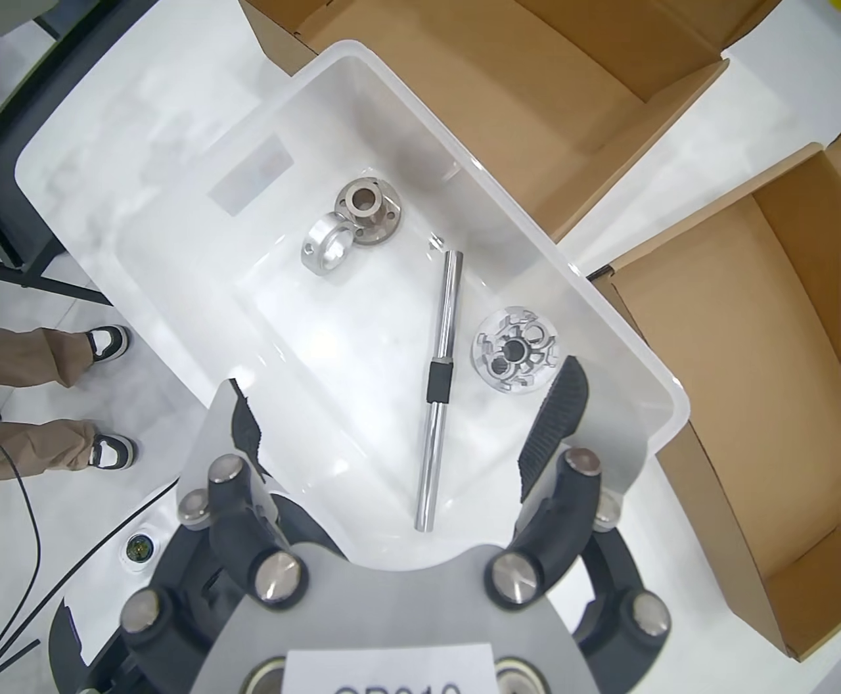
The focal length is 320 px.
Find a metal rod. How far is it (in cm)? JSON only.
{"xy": [438, 388], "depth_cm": 24.2}
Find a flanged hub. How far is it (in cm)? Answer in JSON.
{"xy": [368, 207], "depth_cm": 24.8}
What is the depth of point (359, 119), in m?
0.220
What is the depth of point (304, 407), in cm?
24.9
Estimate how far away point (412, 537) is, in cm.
24.1
